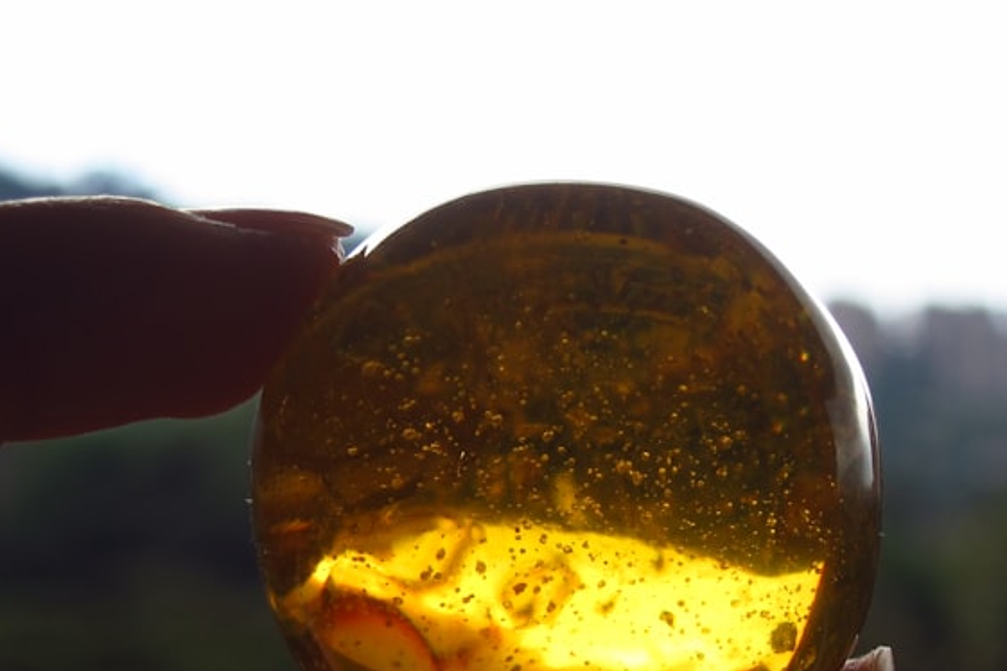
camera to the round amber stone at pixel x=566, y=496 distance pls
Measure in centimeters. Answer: 15.7 centimeters.
